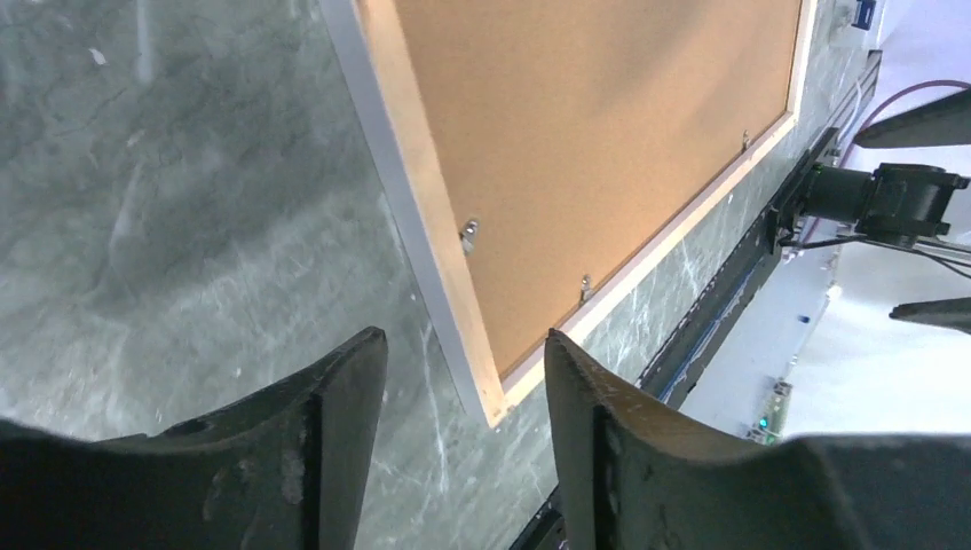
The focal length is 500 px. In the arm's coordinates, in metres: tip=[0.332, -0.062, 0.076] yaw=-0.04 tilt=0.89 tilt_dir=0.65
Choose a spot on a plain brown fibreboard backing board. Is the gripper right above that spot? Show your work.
Plain brown fibreboard backing board: at (594, 97)
Where the gripper would land: (347, 273)
Error right in the picture ≈ 0.144 m
Error up in the picture ≈ 0.065 m
Picture right, in the arm's axes = (cos(yaw), sin(yaw)) = (cos(-0.04), sin(-0.04)) = (0.999, -0.040)
Picture up, in the arm's axes = (-sin(yaw), cos(yaw)) = (0.040, 0.999)
Move = error right * picture right + error up * picture up = 0.144 * (0.999, -0.040) + 0.065 * (0.040, 0.999) = (0.146, 0.059) m
Goal = tip + move = (0.332, -0.062) + (0.146, 0.059) = (0.478, -0.003) m
Length of the move = sqrt(0.146^2 + 0.059^2) = 0.157 m
Lined up (within 0.02 m)? 0.157 >= 0.02, so no
